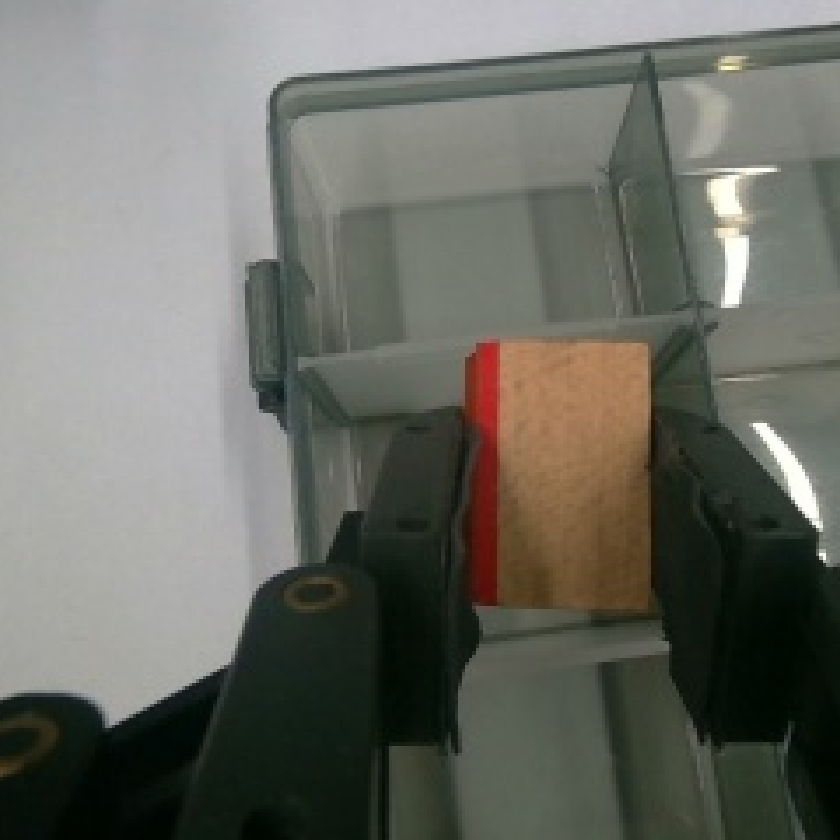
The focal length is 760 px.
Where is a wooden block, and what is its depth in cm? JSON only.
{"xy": [561, 474], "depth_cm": 8.5}
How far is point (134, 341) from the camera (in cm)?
16.0
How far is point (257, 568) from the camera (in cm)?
15.1
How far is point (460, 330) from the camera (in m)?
0.161
